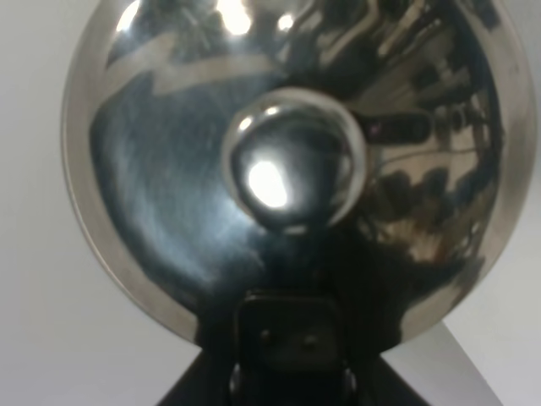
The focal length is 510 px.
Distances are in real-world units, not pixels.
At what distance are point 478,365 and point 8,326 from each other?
293 mm

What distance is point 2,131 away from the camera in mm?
301

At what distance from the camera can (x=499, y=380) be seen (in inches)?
13.09

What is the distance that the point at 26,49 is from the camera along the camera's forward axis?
309 millimetres

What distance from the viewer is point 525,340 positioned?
28.4 cm

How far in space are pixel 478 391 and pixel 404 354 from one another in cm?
5.9

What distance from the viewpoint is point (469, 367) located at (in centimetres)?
34.2

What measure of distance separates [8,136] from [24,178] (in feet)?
0.087

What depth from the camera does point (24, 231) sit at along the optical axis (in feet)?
0.979

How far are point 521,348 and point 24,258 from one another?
287mm

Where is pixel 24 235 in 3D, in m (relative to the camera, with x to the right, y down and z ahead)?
(-0.145, 0.017, 0.298)

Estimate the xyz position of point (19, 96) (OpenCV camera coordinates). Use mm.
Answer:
(-151, -65, 306)

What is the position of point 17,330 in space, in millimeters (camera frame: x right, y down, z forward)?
(-149, 71, 299)

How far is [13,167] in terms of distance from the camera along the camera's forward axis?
30.0 centimetres

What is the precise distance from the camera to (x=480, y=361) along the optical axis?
1.099 ft

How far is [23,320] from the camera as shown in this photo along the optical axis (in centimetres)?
30.0
